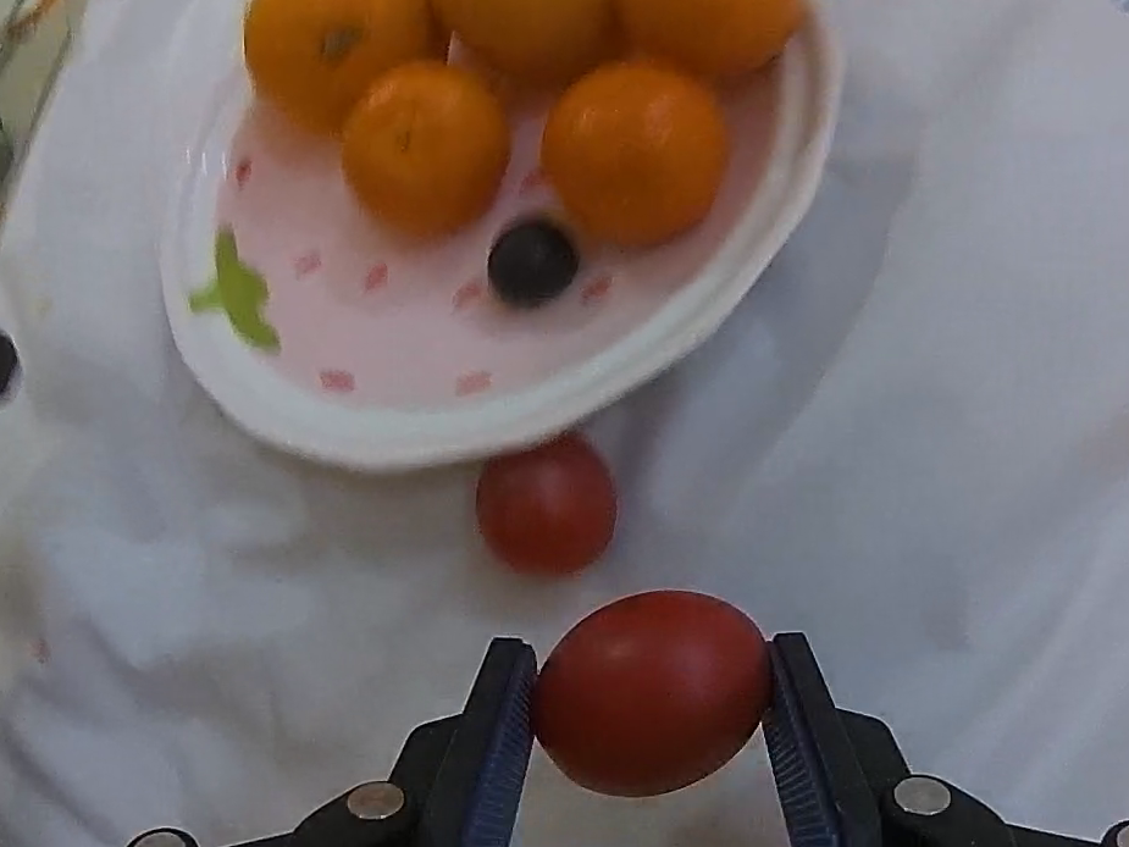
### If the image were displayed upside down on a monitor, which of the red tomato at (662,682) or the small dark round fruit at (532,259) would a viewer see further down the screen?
the small dark round fruit

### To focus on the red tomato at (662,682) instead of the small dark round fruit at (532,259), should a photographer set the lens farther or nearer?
nearer

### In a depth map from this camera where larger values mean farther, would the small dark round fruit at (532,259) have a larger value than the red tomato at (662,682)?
yes

